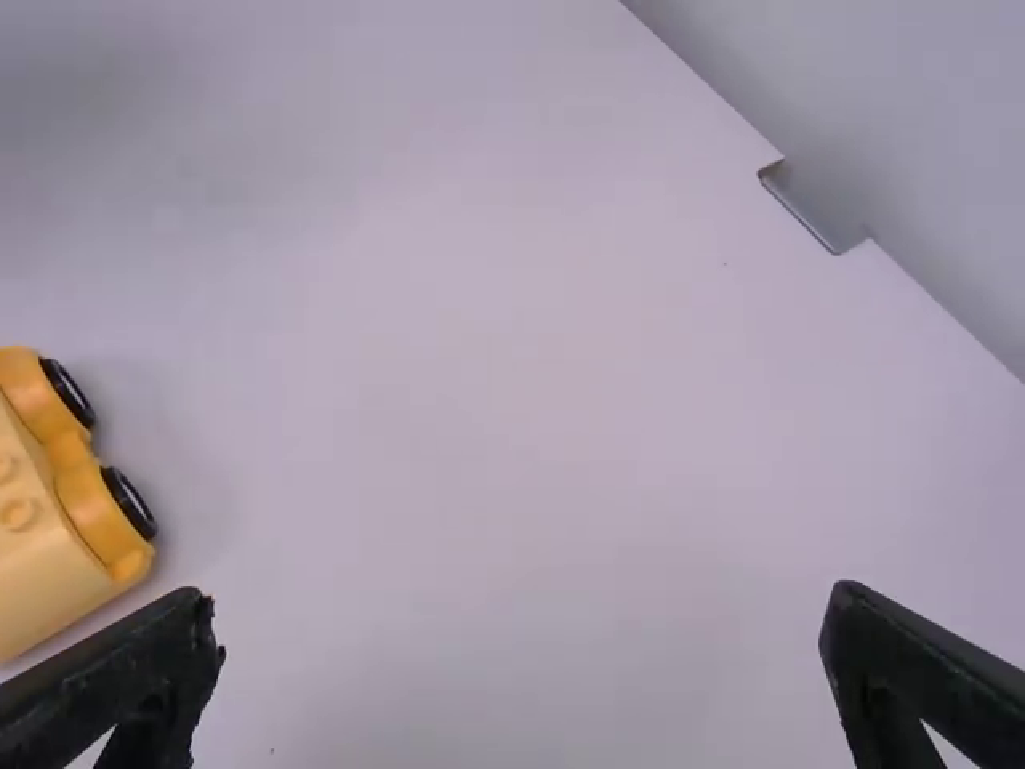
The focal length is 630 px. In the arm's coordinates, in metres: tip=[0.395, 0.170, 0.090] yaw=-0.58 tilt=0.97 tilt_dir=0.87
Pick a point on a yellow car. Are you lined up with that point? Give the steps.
Yellow car: pixel (76, 524)
Where the gripper would land, going straight down: (453, 687)
Error right in the image ≈ -0.116 m
Error up in the image ≈ 0.040 m
Image right, in the arm's axes = (cos(yaw), sin(yaw)) = (cos(-0.58), sin(-0.58)) = (0.836, -0.548)
Image up, in the arm's axes = (-sin(yaw), cos(yaw)) = (0.548, 0.836)
Move = error right × image right + error up × image up = -0.116 × (0.836, -0.548) + 0.040 × (0.548, 0.836) = (-0.075, 0.097) m
Target = tip + move = (0.395, 0.170) + (-0.075, 0.097) = (0.320, 0.267) m
Length of the move = √((-0.075)² + 0.097²) = 0.123 m
Lined up (within 0.02 m)? 0.123 ≥ 0.02, so no
